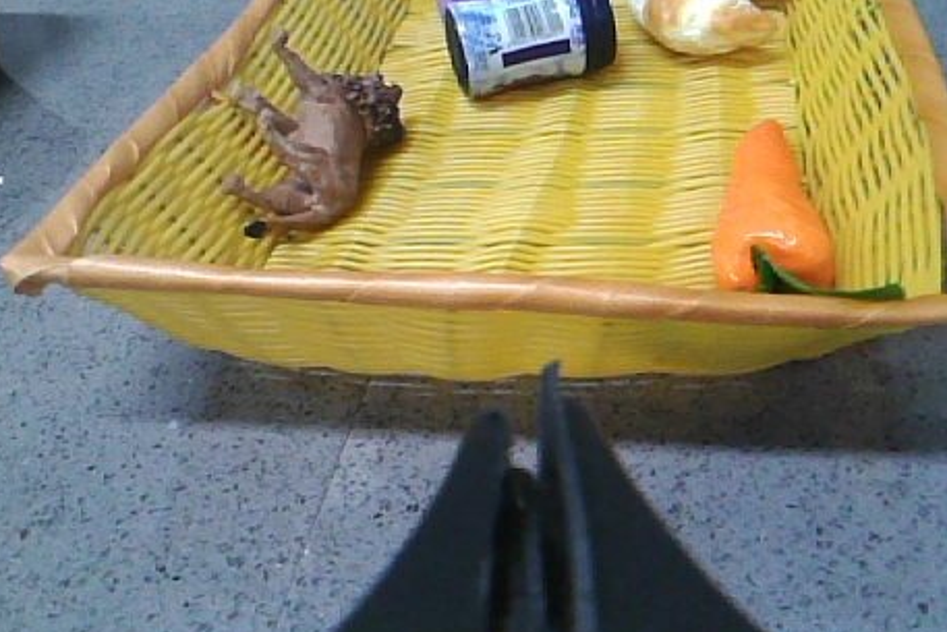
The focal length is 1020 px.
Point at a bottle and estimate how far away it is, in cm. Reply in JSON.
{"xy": [550, 32], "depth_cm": 48.9}
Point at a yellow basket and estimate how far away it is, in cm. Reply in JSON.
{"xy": [531, 231], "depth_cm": 41.2}
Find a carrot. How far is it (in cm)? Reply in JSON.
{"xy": [771, 214], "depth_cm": 34.5}
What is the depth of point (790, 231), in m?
0.34
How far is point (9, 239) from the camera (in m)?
0.45
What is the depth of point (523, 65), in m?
0.49
